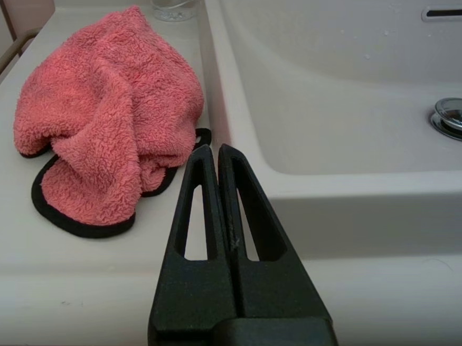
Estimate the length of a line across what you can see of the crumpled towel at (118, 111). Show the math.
Physical size ≈ 14.0 cm
Edges: (42, 180), (181, 55)
Apparent size = √((181 − 42)² + (180 − 55)²) = 187 px
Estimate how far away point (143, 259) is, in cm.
20.3
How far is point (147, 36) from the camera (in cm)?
25.3
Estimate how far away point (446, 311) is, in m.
0.18
